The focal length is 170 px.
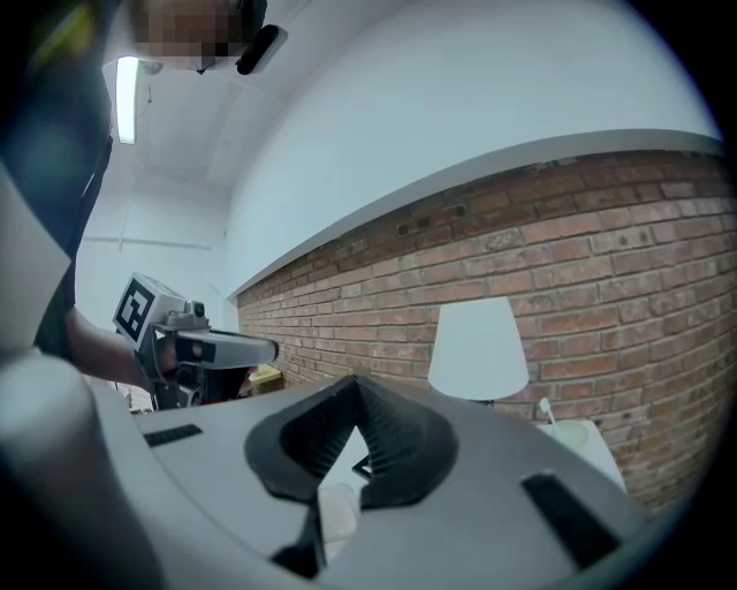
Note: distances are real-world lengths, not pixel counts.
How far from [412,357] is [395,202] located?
1.613 ft

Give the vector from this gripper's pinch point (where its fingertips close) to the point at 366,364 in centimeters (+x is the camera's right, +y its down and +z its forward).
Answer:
(2.4, 22.2, 55.0)

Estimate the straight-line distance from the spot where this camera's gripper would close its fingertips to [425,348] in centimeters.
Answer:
47.0

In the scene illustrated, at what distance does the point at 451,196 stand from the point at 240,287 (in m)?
1.66

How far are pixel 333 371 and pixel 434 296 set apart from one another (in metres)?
0.57

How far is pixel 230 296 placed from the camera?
1.73 m

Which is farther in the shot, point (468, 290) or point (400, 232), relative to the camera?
point (400, 232)

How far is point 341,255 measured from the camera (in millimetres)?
750

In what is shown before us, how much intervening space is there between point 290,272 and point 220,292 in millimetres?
1540

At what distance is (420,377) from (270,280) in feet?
3.94

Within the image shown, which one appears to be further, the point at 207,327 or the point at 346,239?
the point at 346,239

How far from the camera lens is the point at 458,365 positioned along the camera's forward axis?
285mm

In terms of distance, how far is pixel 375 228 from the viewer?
2.088 feet

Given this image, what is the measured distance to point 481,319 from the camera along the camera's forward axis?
0.28 metres

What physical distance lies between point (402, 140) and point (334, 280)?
0.59 metres

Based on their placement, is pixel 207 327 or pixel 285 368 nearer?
pixel 207 327

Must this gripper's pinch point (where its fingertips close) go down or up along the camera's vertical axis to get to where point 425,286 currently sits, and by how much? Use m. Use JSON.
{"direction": "up", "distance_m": 0.078}

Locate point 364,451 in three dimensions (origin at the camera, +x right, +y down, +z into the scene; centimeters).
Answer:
(0.5, 40.7, 36.4)

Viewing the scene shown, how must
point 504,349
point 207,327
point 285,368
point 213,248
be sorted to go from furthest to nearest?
point 213,248 > point 285,368 > point 504,349 > point 207,327

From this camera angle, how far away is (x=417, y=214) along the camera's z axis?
0.53 metres

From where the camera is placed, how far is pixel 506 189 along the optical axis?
1.178 ft

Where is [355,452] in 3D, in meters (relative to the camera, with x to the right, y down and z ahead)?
(-0.019, 0.410, 0.363)

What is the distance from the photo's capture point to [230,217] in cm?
177.4

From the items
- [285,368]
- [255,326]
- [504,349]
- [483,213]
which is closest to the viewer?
[504,349]

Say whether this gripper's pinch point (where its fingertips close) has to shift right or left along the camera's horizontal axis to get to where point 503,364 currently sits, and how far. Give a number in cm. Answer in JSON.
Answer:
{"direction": "right", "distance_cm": 24.9}

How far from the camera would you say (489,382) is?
23.9 cm

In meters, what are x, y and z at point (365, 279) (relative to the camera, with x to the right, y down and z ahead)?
(0.012, -0.058, 0.666)
